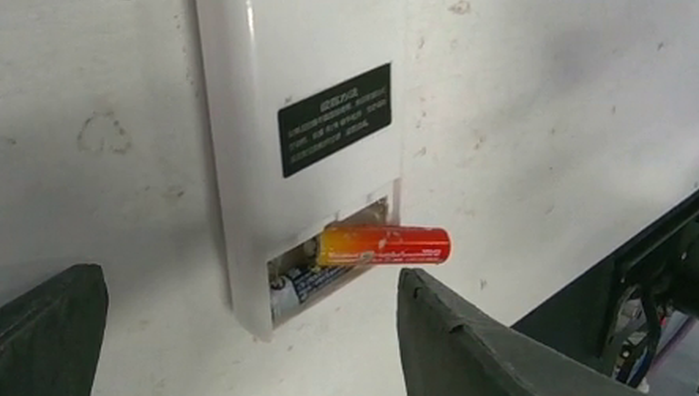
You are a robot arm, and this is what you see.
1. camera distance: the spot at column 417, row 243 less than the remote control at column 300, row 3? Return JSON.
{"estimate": false}
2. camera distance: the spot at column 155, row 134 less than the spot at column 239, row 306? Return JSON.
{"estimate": true}
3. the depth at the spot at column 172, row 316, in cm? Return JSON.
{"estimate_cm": 16.9}
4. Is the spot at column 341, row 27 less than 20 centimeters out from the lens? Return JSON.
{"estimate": true}
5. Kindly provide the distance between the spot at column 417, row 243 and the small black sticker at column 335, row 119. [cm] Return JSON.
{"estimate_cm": 4.9}
